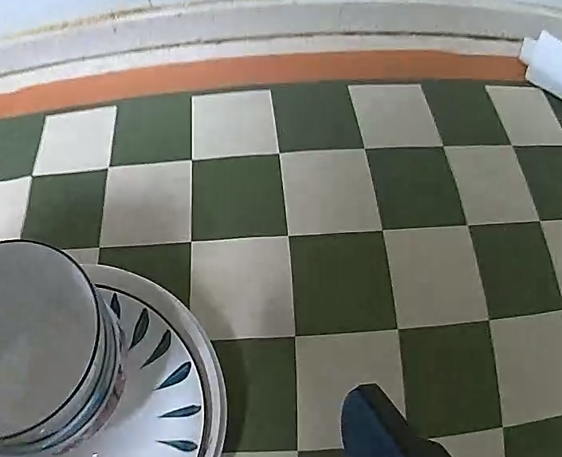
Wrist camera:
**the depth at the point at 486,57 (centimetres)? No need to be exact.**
50 cm

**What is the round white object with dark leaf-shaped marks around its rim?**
It is a plate with a painted leaf-like pattern.

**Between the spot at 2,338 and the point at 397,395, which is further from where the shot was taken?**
The point at 397,395

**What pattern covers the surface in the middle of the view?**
A green and beige checkerboard

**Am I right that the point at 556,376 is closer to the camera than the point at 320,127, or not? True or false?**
True

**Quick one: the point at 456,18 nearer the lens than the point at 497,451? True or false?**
False

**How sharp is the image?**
Somewhat soft and grainy

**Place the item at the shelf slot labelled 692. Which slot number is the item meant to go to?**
Slot 692

